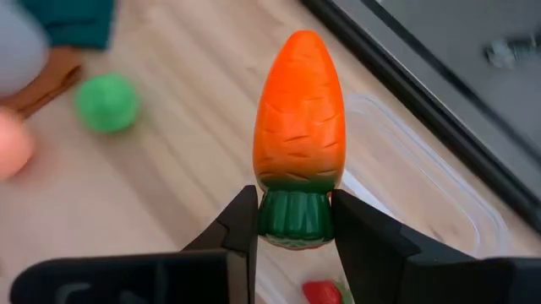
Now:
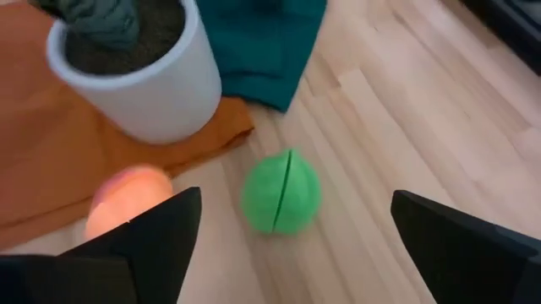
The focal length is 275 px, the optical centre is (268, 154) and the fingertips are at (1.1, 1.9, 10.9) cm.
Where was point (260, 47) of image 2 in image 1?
out of view
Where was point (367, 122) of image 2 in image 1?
[173, 44]
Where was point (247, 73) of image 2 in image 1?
[65, 22]
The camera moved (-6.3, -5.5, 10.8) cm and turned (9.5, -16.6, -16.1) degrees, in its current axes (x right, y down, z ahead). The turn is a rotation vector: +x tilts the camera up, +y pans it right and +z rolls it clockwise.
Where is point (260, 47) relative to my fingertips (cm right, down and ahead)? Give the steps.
In image 1: out of view, so can't triangulate
Estimated depth ≈ 24.6 cm
Right of the camera = (x - centre x) · depth / focal length = (260 - 268) · 24.6 / 275 = -0.7 cm
Down from the camera = (y - centre y) · depth / focal length = (47 - 154) · 24.6 / 275 = -9.6 cm
From the fingertips = (right, down, depth) - fingertips = (-0.7, -9.6, 24.6) - (1.1, 1.9, 10.9) = (-1.8, -11.5, 13.7) cm
Between the fingers? no
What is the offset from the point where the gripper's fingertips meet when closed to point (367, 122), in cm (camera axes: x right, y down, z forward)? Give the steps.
In image 1: (173, 44)
Lens distortion: small
Without the rotation = (173, 44) rotated by (-9.5, 16.6, 16.1) degrees = (283, 88)
Disparity in x = 283 - 367 = -84 px
Pixels from centre = 283 - 268 = 15 px
Depth = (focal length · move right - pixels from centre · move ahead) / disparity = (275 · (-6.3) - 15 · 10.8) / (-84) = (-1732.5 - 162) / (-84) = -1894.5 / (-84) = 22.6 cm
Right of the camera = (x - centre x) · depth / focal length = (367 - 268) · 22.6 / 275 = 8.1 cm
Down from the camera = (y - centre y) · depth / focal length = (122 - 154) · 22.6 / 275 = -2.6 cm
From the fingertips = (right, down, depth) - fingertips = (8.1, -2.6, 22.6) - (1.1, 1.9, 10.9) = (7.0, -4.5, 11.7) cm
Between the fingers? no
